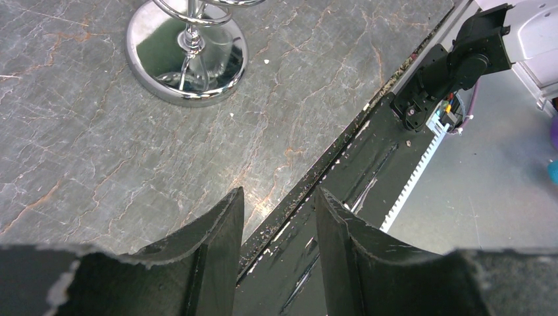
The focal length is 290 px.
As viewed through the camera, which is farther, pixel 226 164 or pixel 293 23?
pixel 293 23

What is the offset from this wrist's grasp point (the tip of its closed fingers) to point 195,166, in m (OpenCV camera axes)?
(-0.102, -0.010, 0.187)

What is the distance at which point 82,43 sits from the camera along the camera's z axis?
1.038ft

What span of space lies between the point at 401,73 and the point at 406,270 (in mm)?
524

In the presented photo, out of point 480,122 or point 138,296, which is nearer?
point 138,296

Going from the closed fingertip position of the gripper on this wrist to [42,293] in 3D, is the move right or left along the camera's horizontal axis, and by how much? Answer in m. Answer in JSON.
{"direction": "left", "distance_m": 0.024}

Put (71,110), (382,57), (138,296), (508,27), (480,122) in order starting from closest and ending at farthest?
(138,296) < (71,110) < (508,27) < (382,57) < (480,122)

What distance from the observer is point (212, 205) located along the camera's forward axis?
33.4cm

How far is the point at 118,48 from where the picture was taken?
13.00 inches

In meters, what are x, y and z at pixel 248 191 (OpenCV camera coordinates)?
(-0.044, 0.040, 0.354)

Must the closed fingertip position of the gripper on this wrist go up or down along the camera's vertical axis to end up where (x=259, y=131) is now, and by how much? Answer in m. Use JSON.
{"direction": "up", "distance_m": 0.055}

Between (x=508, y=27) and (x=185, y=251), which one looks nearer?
(x=185, y=251)

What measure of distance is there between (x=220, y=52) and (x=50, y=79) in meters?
0.184

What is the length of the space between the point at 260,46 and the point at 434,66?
290 millimetres

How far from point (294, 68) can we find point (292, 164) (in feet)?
0.469

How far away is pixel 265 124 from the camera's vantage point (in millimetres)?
381

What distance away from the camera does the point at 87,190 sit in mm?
290

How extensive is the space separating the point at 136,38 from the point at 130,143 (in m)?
0.120

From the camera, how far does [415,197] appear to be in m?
0.451

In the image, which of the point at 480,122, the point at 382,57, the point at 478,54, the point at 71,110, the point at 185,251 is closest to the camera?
the point at 185,251

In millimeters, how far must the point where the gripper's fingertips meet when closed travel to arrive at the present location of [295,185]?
232

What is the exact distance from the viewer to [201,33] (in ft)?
1.173

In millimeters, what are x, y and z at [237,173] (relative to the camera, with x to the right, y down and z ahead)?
(-57, 17, 354)

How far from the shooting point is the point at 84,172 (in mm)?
292

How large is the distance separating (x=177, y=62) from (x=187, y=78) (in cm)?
2.2

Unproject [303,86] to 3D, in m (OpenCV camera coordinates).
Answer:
(0.029, -0.106, 0.417)

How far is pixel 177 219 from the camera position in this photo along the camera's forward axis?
31.7 centimetres
